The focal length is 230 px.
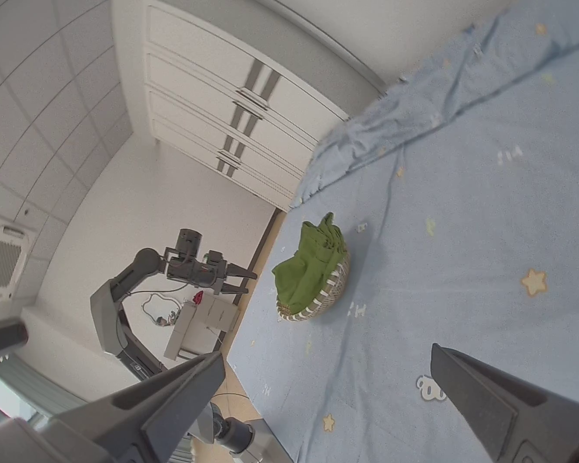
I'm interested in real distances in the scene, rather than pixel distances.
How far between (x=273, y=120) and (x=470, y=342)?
164.1 cm

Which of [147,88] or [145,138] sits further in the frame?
[145,138]

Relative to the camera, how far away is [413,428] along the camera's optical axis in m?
0.216

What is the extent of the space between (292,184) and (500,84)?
1901 millimetres

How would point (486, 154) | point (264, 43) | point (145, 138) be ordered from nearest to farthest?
point (486, 154) → point (264, 43) → point (145, 138)

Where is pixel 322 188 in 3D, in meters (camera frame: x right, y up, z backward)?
(0.161, 0.209, -1.087)

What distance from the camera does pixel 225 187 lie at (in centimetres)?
369.1

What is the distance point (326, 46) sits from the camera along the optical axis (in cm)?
132.6

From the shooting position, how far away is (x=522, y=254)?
20.6 centimetres

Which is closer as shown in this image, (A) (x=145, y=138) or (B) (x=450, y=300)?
(B) (x=450, y=300)

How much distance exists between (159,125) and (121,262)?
2.064 m

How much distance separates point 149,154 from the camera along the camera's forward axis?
11.026 ft

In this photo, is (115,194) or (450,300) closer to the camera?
(450,300)

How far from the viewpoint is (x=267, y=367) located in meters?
0.681

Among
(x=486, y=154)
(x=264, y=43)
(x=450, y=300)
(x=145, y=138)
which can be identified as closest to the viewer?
(x=450, y=300)

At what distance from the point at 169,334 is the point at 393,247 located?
11.516 ft

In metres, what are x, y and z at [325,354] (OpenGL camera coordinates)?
(0.078, -0.283, -0.471)

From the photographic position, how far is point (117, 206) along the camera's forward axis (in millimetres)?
3047

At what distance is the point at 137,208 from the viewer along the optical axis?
3155mm

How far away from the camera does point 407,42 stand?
1072 mm

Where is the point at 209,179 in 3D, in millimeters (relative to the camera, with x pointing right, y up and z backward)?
(-1324, 851, -3610)

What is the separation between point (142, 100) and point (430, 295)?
3642 mm

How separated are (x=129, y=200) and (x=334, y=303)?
372.1 cm
